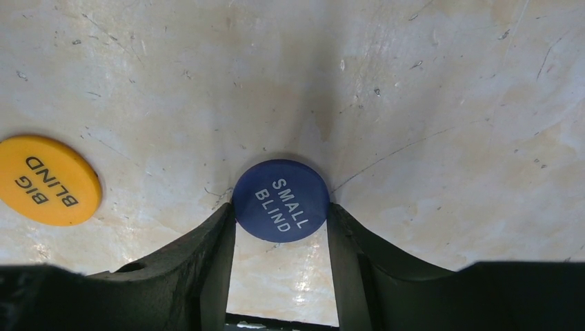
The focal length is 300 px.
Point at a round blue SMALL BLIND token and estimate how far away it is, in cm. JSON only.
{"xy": [281, 194], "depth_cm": 13.8}
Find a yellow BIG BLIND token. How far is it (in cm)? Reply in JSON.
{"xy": [50, 182], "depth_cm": 13.7}
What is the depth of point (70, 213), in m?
0.146
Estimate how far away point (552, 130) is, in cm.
13.1
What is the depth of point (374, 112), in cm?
12.7
